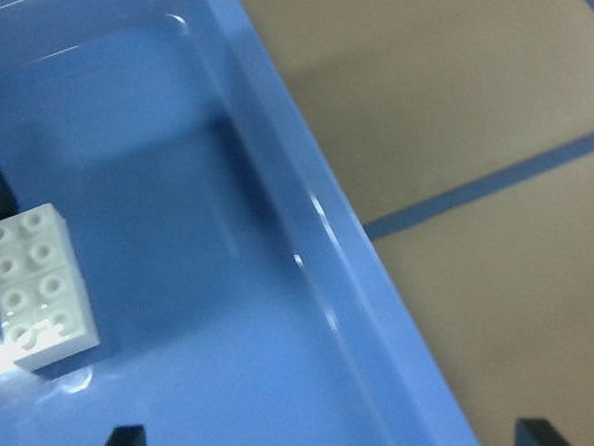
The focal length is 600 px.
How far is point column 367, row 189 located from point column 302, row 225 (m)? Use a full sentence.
The direct distance between point column 367, row 189 and point column 302, row 225 works out to 0.043 metres.

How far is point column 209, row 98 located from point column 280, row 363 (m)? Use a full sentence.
The direct distance between point column 209, row 98 and point column 280, row 363 works out to 0.141 metres.

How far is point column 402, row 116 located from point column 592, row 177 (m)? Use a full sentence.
The direct distance between point column 402, row 116 and point column 592, row 177 works out to 0.095 metres.

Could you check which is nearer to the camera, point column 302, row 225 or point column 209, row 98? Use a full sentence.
Between point column 302, row 225 and point column 209, row 98, the lens is nearest to point column 302, row 225.

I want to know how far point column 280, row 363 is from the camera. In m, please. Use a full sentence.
In camera coordinates, point column 280, row 363 has a depth of 0.257 metres.

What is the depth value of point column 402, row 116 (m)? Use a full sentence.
The distance from the camera to point column 402, row 116 is 0.308 metres.

